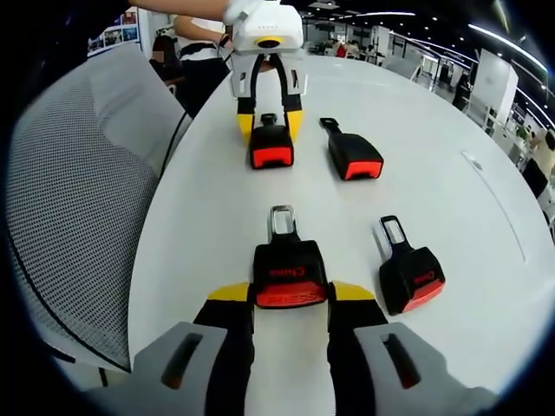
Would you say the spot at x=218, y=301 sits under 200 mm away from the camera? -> yes
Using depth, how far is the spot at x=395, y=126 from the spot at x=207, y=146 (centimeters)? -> 35.5 cm
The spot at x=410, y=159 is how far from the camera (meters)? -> 0.232 m
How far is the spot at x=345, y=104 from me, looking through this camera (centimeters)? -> 35.5 cm
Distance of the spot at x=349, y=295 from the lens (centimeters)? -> 8.7 cm
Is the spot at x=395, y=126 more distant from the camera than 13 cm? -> yes
